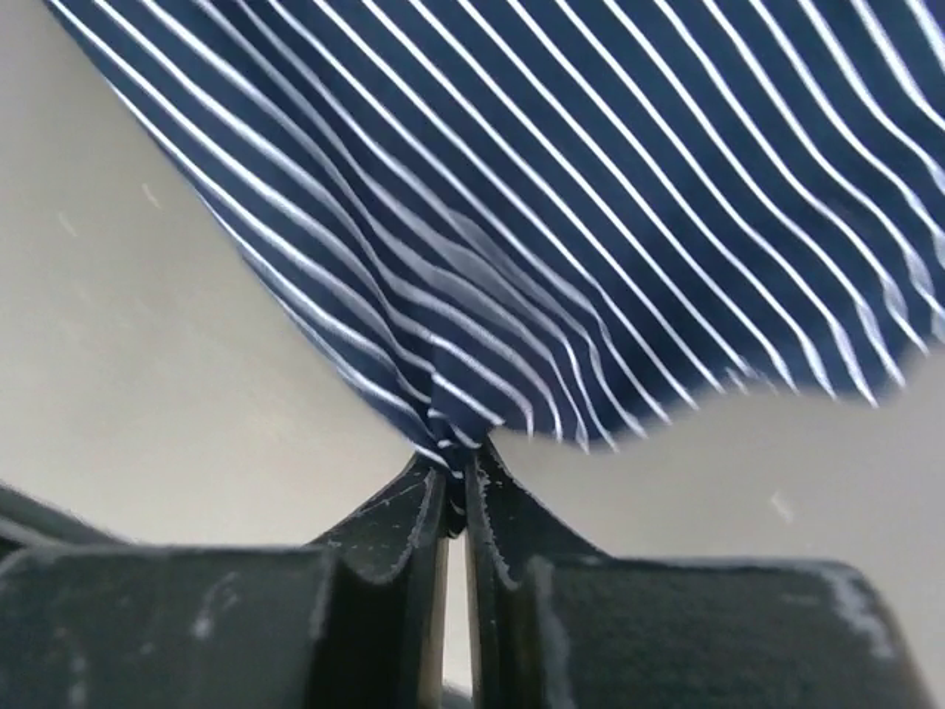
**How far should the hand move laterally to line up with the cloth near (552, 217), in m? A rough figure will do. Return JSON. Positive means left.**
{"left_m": -0.02}

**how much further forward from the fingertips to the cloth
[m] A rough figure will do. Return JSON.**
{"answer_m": 0.02}

